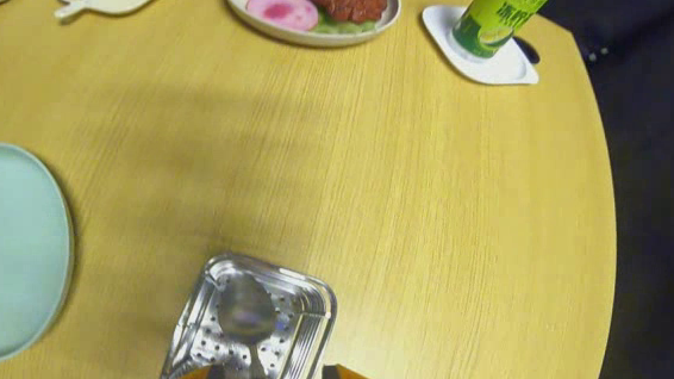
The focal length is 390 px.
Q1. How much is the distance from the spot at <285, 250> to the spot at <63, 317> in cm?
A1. 18.9

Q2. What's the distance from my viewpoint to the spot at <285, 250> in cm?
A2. 29.2

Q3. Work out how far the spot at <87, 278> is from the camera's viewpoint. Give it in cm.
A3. 24.8

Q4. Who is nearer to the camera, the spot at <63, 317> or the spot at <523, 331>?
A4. spot at <63, 317>

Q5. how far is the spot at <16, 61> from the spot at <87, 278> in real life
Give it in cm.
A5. 30.2

